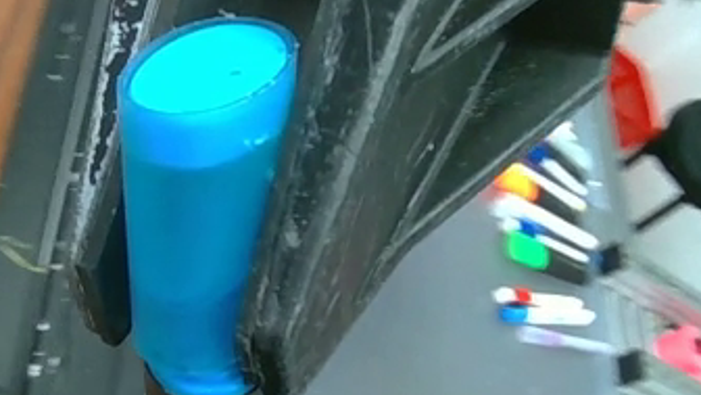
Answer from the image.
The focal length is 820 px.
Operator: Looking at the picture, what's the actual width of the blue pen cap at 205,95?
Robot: 1.4 centimeters.
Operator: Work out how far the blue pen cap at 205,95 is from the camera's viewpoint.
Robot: 7.6 centimeters.
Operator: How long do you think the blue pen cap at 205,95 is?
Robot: 4.2 centimeters.
